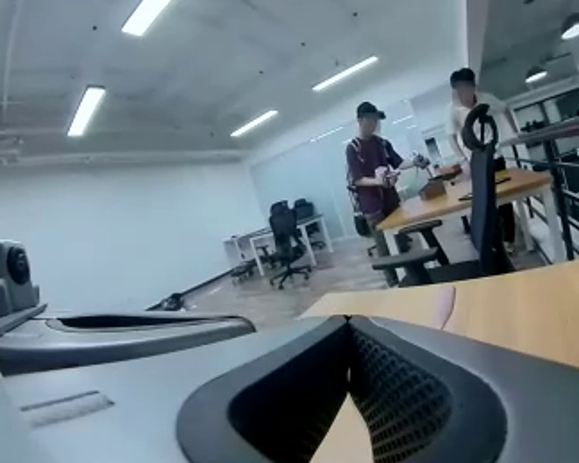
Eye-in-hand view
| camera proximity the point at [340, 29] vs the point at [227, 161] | point at [340, 29] |
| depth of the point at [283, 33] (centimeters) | 334 |
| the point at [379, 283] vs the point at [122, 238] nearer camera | point at [379, 283] |
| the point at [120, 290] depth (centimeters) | 442 |
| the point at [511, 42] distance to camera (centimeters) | 344 |
